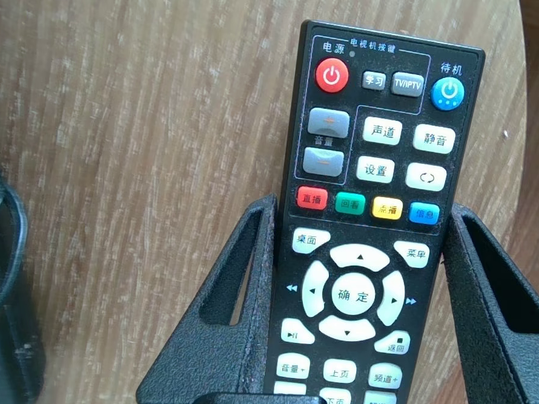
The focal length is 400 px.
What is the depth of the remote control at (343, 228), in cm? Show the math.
Physical size ≈ 4.9 cm
Edge pixels: (277, 217), (441, 246)
Size in pixels = √((441 - 277)² + (246 - 217)²) = 167 px
Depth = focal length · physical size / size in pixels = 400 · 4.9 / 167 = 11.7 cm
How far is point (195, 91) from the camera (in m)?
0.130
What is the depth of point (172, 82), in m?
0.129
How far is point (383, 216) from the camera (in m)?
0.114
